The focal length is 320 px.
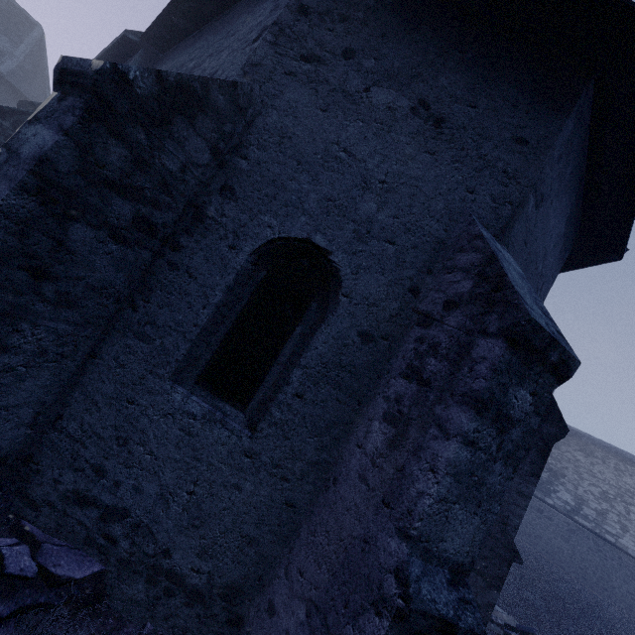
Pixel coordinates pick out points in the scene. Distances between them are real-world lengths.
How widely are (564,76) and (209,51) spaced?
472cm

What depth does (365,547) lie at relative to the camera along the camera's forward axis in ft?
7.24

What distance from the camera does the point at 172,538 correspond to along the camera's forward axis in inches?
114

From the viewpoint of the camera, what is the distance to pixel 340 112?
341cm

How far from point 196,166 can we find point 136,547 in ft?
11.7

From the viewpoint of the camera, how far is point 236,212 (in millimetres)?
3270

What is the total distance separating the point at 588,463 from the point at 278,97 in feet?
101

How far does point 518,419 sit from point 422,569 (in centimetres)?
118

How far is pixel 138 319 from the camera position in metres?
3.13

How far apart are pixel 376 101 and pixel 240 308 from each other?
2.66 metres

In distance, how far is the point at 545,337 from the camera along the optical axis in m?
2.21

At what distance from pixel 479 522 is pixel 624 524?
26.5m

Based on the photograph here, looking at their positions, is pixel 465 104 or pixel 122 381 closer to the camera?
pixel 122 381

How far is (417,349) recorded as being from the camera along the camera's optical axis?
2.82 meters

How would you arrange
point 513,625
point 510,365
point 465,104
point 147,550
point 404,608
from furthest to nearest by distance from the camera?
point 513,625 > point 465,104 > point 147,550 > point 510,365 > point 404,608

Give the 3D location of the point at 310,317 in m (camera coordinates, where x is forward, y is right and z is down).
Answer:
(3.30, -0.08, 0.01)

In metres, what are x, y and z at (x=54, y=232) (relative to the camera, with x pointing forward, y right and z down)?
(2.36, -1.96, -0.63)

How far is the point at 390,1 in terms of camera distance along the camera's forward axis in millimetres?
3582

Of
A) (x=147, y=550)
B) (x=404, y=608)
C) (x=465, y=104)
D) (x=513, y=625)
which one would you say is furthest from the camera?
(x=513, y=625)

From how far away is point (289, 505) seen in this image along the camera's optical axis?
2.93m

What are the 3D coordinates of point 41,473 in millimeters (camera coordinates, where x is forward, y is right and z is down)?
(2949, -2567, 1452)

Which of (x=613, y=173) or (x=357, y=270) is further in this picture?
(x=613, y=173)

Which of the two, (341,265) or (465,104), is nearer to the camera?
(341,265)
